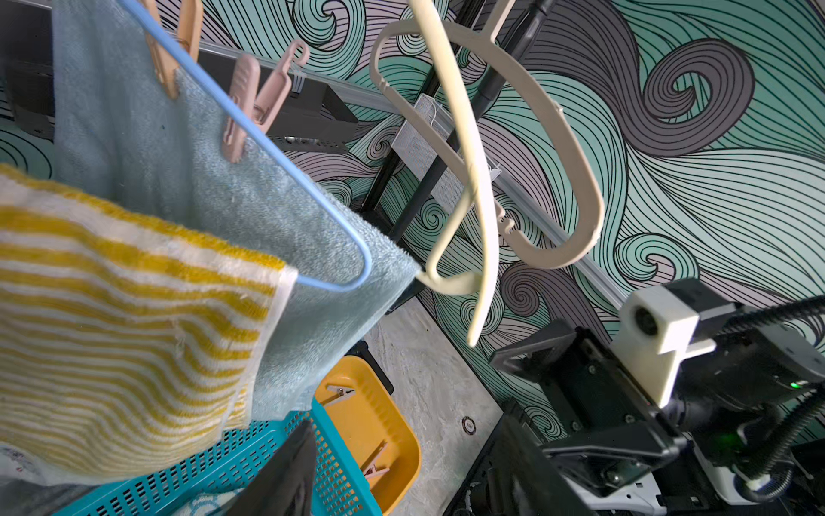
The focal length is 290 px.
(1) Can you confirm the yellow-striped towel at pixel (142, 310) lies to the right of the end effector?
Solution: No
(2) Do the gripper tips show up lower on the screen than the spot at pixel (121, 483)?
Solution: No
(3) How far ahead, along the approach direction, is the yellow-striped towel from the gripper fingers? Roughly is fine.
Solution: Approximately 42 millimeters
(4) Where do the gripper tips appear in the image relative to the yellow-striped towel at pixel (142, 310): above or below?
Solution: Below
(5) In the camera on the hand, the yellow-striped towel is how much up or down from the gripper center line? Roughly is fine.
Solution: 14 millimeters up
